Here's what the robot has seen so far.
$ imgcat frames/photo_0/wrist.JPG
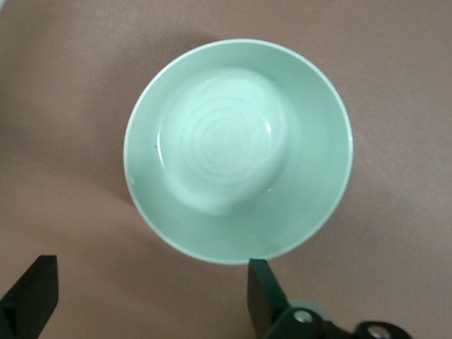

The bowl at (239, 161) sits 4.0 inches from the gripper's fingertips.
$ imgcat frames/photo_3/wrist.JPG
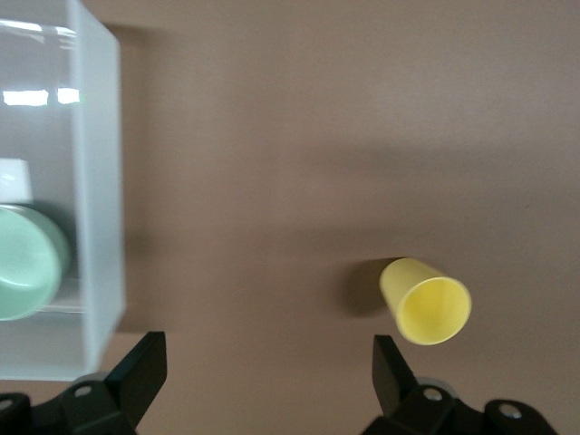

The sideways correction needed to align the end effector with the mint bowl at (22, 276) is 11.3 inches to the left.
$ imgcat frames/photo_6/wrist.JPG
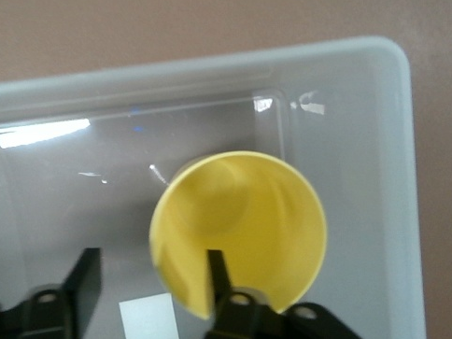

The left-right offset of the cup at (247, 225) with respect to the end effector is 2.1 inches to the right.
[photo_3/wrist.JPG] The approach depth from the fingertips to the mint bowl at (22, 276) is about 8.6 inches.
